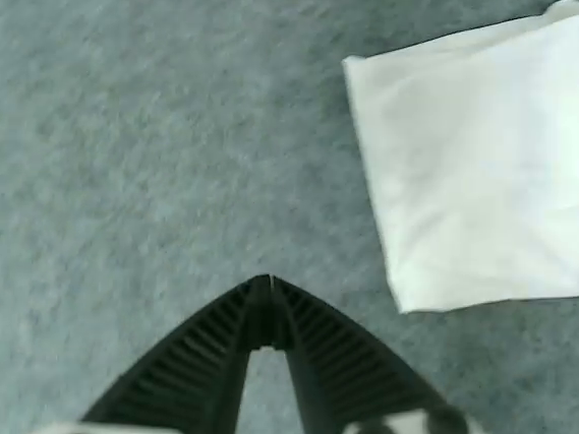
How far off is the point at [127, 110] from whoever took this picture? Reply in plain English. Looking through the camera, the point at [127, 110] is about 11.4 inches away.
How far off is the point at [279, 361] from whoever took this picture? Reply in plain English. Looking through the camera, the point at [279, 361] is about 11.0 inches away.
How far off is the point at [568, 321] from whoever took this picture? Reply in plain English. Looking through the camera, the point at [568, 321] is about 10.3 inches away.
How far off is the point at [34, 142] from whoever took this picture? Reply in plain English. Looking through the camera, the point at [34, 142] is about 11.6 inches away.
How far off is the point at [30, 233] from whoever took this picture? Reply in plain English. Looking through the camera, the point at [30, 233] is about 11.7 inches away.
